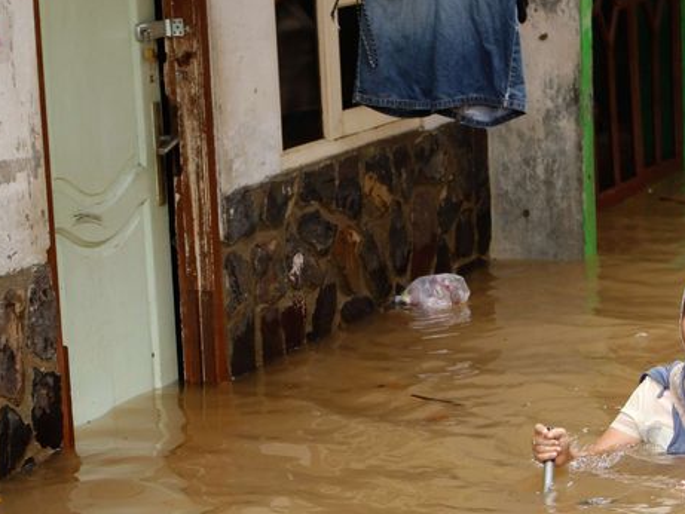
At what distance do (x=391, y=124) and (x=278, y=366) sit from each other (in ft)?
5.66

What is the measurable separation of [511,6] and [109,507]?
2435 millimetres

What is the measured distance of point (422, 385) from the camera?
838 centimetres

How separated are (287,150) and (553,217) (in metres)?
2.47

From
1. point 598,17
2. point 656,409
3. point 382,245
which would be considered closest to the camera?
point 656,409

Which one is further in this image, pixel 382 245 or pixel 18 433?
pixel 382 245

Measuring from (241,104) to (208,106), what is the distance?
0.32 metres

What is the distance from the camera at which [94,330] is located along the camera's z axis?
800cm

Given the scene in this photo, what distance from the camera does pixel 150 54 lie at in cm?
828

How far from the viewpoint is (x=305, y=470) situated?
712cm

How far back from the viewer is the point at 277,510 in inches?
261

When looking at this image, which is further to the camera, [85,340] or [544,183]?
[544,183]

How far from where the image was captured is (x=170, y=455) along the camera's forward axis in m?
7.41

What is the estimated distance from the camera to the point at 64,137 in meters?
7.71

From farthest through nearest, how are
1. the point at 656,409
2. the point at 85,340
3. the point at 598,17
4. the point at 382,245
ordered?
the point at 598,17 > the point at 382,245 > the point at 85,340 > the point at 656,409

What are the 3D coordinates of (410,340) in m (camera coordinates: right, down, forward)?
(0.31, 0.38, 9.30)

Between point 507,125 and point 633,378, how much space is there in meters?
3.09

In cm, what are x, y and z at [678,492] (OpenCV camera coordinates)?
(106, 75, 648)

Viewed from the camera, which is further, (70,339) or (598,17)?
(598,17)

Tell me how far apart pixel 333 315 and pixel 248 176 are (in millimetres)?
1042

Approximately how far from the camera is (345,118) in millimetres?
9650

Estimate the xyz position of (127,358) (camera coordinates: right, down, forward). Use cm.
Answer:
(-87, 41, 824)

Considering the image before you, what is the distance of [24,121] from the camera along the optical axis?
725cm
